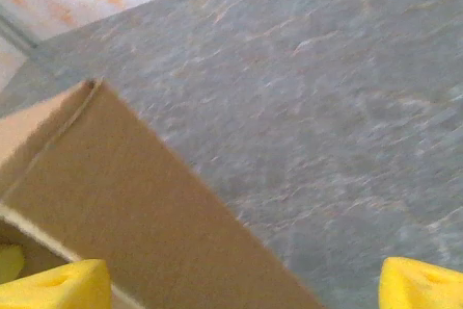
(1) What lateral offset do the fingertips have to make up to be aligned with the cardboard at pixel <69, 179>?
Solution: Just about 1.6in to the left.
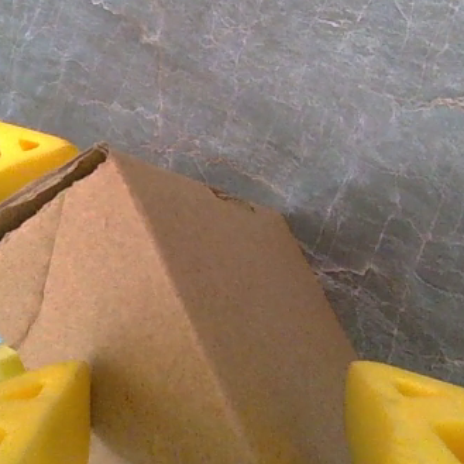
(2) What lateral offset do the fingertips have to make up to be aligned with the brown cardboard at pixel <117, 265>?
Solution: Just about 0.7in to the left.
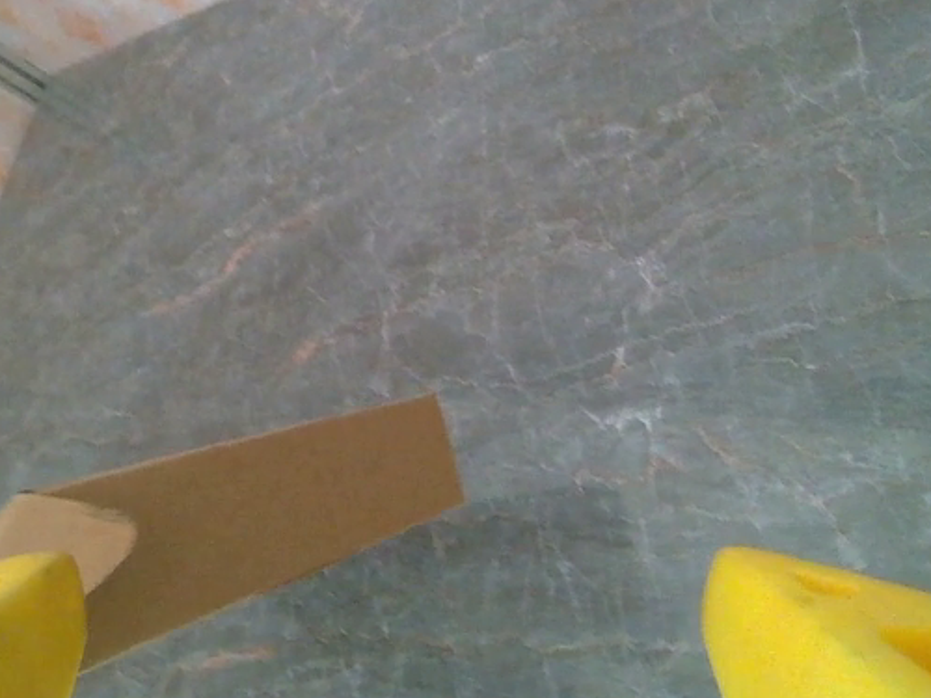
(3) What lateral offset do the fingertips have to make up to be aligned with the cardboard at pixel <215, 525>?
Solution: Just about 1.8in to the left.
